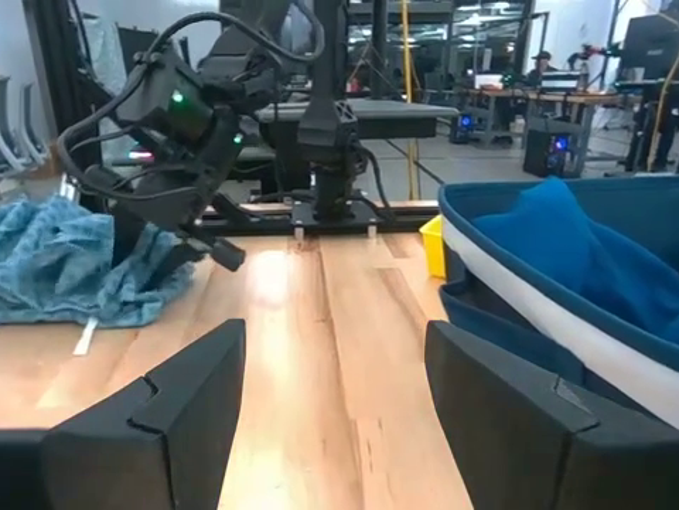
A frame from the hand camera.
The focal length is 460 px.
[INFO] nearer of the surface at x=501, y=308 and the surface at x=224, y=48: surface at x=501, y=308
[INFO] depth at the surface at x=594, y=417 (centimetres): 6.3
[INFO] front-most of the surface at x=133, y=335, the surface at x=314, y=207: surface at x=133, y=335
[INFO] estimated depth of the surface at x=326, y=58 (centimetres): 56.5
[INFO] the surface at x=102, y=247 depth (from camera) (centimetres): 42.3
